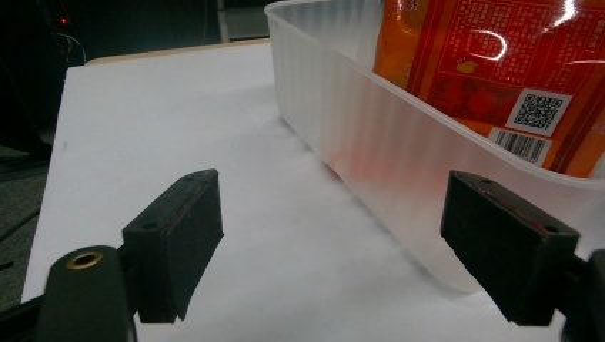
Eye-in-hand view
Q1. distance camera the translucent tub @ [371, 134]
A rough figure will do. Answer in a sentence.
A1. I'd estimate 0.18 metres.

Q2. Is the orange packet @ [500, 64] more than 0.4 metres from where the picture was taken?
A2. No.

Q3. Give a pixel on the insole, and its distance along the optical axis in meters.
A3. I can't see the insole here.

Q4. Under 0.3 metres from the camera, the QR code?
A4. Yes.

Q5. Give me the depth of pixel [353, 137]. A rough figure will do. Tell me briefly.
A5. About 0.20 metres from the camera.

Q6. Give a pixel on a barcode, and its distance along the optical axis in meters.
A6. [521, 144], 0.20 metres

